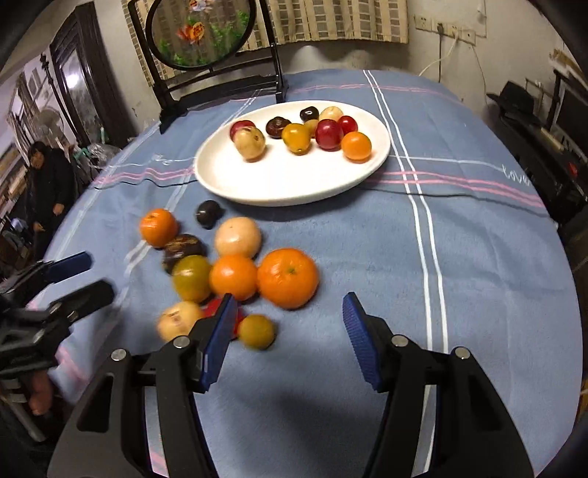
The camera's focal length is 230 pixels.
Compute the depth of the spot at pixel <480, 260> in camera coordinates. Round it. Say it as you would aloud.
fifteen centimetres
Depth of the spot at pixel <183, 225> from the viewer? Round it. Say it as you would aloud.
twenty-five centimetres
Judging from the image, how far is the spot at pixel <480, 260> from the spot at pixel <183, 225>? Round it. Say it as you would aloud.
thirty-two centimetres
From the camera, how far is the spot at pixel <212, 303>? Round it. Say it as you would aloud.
sixteen centimetres
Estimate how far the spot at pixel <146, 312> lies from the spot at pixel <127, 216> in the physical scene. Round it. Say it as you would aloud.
seventeen centimetres
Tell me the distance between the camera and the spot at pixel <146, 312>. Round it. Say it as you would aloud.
nineteen centimetres
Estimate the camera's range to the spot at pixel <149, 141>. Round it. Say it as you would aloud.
forty-eight centimetres
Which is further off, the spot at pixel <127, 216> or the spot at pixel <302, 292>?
the spot at pixel <127, 216>
